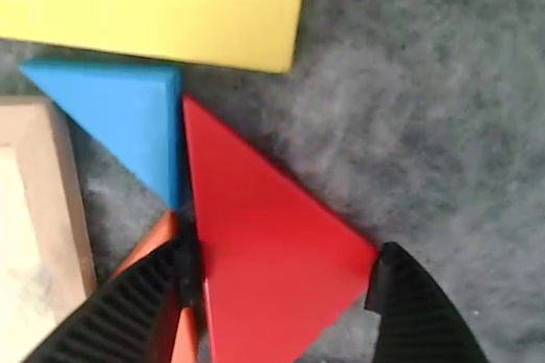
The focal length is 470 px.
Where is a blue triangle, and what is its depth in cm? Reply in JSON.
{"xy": [124, 111], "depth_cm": 10.2}
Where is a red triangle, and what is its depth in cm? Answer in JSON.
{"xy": [260, 227], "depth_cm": 10.9}
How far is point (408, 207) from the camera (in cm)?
11.7
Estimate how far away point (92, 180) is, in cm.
11.7
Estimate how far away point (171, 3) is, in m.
0.093
